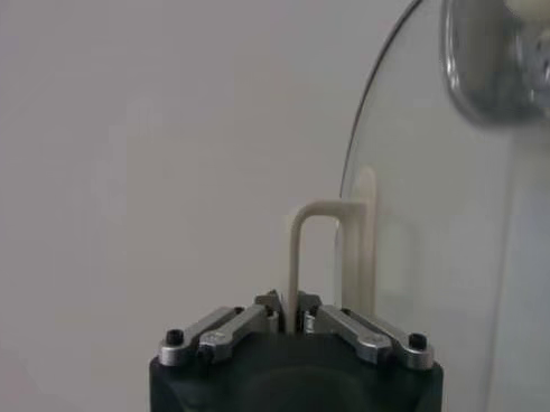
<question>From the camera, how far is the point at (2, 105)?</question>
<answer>20.8 inches.</answer>
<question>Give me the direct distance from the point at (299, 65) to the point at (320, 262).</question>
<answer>11.5 inches.</answer>
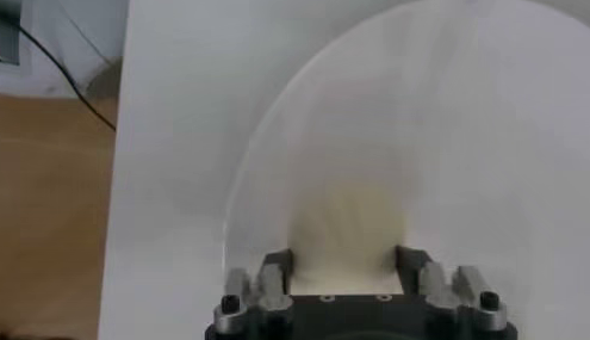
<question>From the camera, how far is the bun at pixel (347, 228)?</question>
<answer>10.2 inches.</answer>
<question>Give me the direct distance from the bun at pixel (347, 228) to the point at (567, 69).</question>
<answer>7.0 inches.</answer>
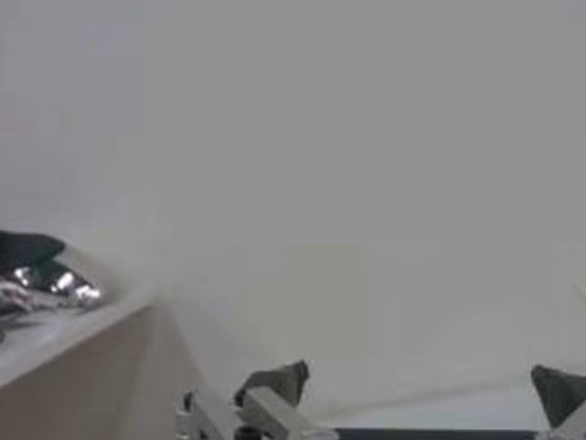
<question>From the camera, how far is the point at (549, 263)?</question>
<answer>25.0 inches.</answer>
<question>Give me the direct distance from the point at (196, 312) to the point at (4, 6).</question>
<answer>16.9 inches.</answer>
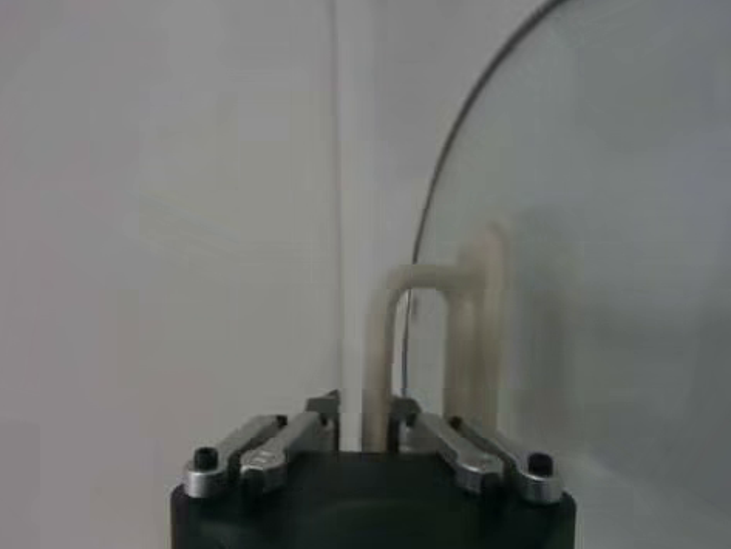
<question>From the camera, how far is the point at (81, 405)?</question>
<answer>20.3 inches.</answer>
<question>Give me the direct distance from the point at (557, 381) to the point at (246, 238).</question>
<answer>15.8 inches.</answer>
